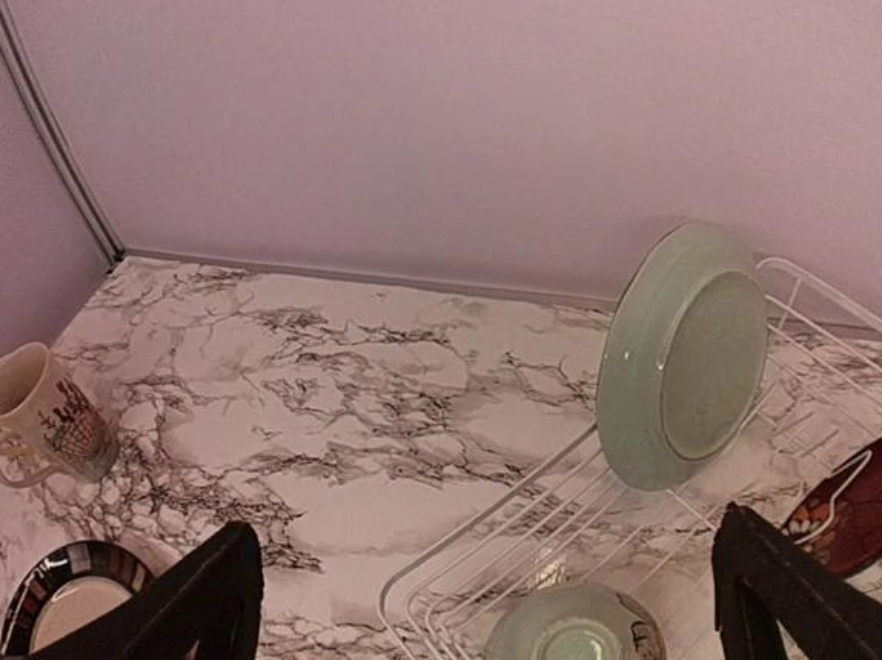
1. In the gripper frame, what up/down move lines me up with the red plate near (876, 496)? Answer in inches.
down by 5.9
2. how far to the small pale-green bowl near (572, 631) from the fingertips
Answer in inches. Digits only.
8.5
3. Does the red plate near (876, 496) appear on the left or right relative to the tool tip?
right
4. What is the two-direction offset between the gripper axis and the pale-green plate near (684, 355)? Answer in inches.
right by 5.1, then down by 3.4
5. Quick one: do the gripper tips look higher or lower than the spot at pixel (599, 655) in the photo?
higher
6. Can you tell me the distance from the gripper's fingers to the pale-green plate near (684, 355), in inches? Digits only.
10.0
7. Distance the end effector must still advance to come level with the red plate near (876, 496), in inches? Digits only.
4.4
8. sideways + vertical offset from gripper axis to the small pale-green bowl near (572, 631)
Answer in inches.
right by 2.0, then down by 7.6
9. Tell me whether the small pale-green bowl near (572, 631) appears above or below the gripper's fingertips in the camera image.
below
